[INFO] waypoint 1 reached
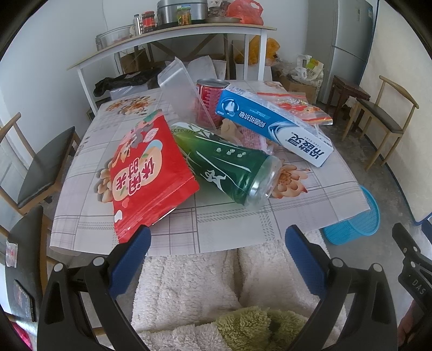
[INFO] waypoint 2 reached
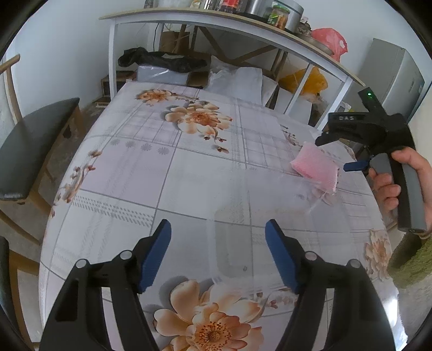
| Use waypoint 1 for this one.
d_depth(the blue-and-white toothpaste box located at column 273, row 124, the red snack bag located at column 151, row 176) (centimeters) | 4 |
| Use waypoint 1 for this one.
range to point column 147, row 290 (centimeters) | 17 |
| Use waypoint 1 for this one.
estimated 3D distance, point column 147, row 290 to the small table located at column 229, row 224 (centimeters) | 14 |
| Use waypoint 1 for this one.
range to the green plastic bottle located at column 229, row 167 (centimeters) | 18 |
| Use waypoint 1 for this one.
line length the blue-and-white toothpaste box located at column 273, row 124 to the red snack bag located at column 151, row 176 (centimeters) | 19 |
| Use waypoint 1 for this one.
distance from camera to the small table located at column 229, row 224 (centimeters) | 20 |
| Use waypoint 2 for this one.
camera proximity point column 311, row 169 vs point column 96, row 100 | point column 311, row 169 |
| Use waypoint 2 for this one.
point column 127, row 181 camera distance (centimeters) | 17 |
